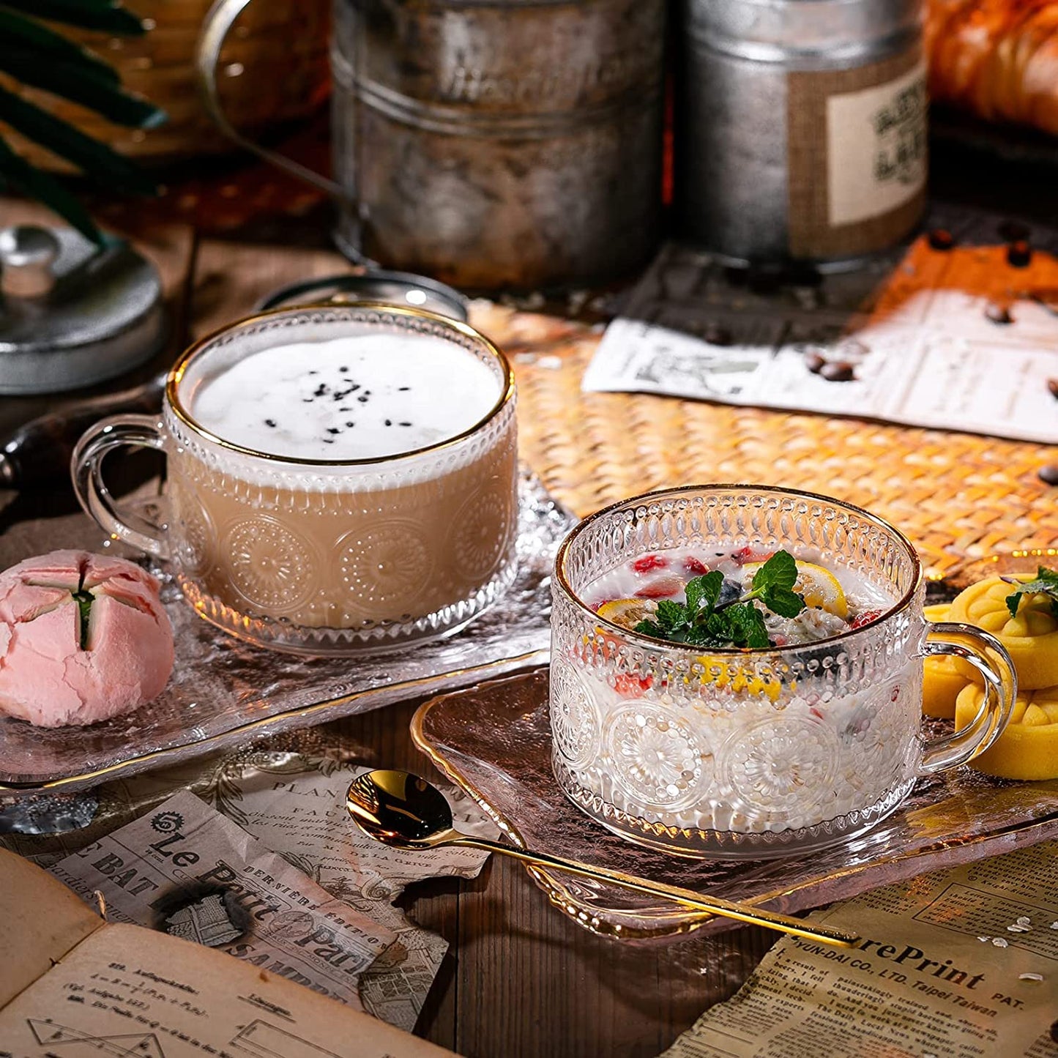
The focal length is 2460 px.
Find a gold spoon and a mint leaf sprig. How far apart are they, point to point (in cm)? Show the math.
Gold spoon: at (430, 825), depth ≈ 70.6 cm
Mint leaf sprig: at (730, 613), depth ≈ 67.7 cm
Difference across the image ≈ 10.4 cm
Depth difference = 70.6 − 67.7 = 2.9 cm
Distance = √(difference across the image² + depth difference²) = √(10.4² + 2.9²) = 10.8 cm
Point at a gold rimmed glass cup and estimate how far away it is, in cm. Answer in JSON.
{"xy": [753, 703], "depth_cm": 65.9}
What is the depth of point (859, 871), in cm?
67.6
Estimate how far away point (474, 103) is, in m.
1.042
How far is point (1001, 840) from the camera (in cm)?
68.9
